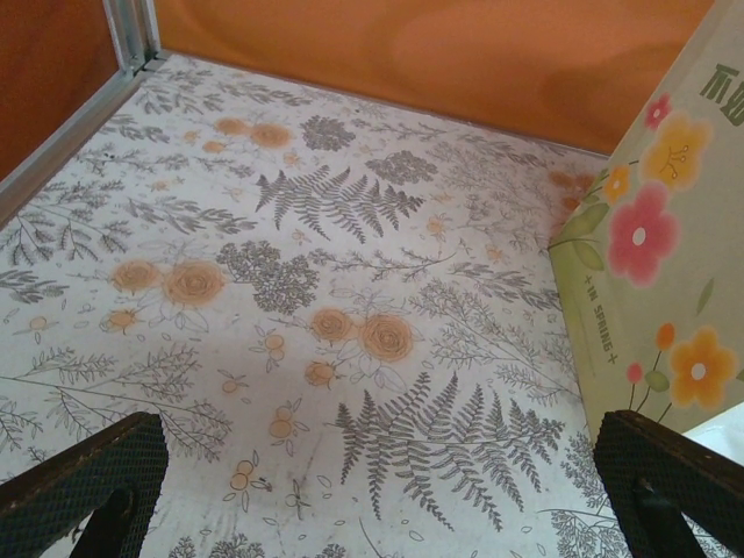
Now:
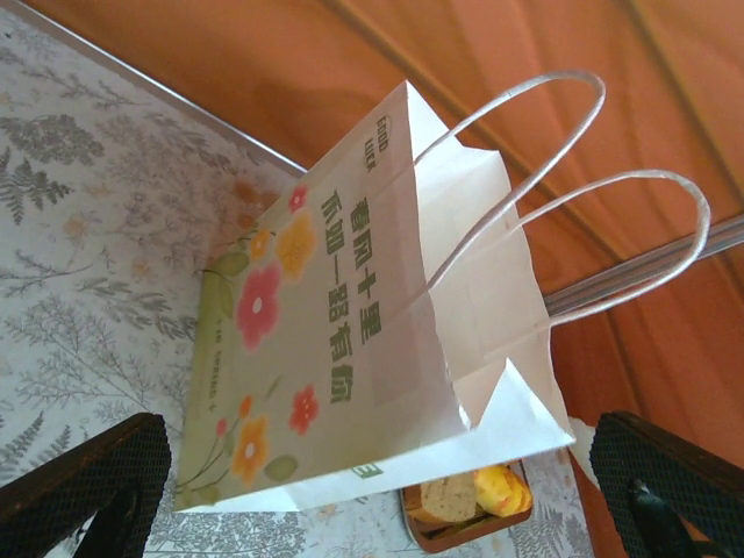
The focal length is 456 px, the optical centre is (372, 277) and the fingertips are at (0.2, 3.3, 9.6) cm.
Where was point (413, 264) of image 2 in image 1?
out of view
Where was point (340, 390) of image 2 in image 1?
out of view
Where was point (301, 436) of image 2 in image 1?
out of view
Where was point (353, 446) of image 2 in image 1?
out of view
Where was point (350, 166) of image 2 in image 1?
[731, 29]
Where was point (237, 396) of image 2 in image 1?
[646, 334]
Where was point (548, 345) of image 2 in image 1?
out of view
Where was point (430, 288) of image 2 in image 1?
out of view
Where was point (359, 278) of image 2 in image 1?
out of view
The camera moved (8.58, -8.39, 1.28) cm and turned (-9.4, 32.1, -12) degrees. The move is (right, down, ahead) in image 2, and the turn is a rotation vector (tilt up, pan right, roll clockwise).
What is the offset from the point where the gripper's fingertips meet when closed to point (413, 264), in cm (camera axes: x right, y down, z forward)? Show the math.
In image 1: out of view, so can't triangulate
Depth by eye ≈ 21.8 cm
Right of the camera = (x − centre x) × depth ÷ focal length = (413 − 372) × 21.8 ÷ 456 = 2.0 cm
Down from the camera = (y − centre y) × depth ÷ focal length = (264 − 277) × 21.8 ÷ 456 = -0.6 cm
Offset = (right, down, depth) − fingertips = (2.0, -0.6, 21.8) − (0.2, 3.3, 9.6) = (1.8, -3.9, 12.2) cm
Between the fingers? no
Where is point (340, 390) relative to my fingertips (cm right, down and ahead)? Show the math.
In image 1: out of view, so can't triangulate
Depth by eye ≈ 23.8 cm
Right of the camera = (x − centre x) × depth ÷ focal length = (340 − 372) × 23.8 ÷ 456 = -1.7 cm
Down from the camera = (y − centre y) × depth ÷ focal length = (390 − 277) × 23.8 ÷ 456 = 5.9 cm
Offset = (right, down, depth) − fingertips = (-1.7, 5.9, 23.8) − (0.2, 3.3, 9.6) = (-1.9, 2.6, 14.2) cm
Between the fingers? no
